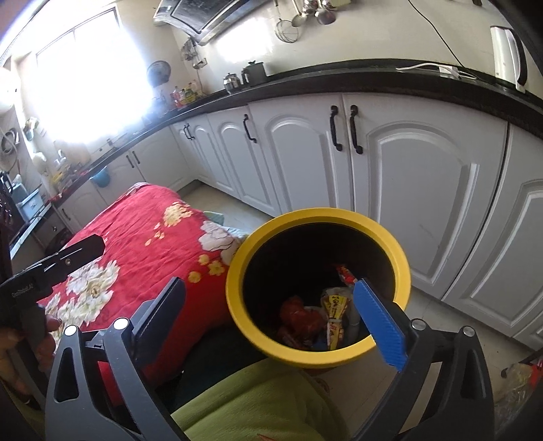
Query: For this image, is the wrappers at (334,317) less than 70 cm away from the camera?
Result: yes
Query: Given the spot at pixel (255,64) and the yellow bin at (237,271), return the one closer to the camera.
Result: The yellow bin at (237,271) is in front.
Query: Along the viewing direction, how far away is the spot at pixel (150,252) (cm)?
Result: The spot at pixel (150,252) sits about 35.4 cm away.
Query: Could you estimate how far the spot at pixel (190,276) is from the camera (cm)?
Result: It's 28.0 cm away.
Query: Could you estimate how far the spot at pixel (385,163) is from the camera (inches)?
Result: 17.2 in from the camera.
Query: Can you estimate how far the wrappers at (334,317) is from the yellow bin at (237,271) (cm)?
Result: Around 21.4 cm, point to point.
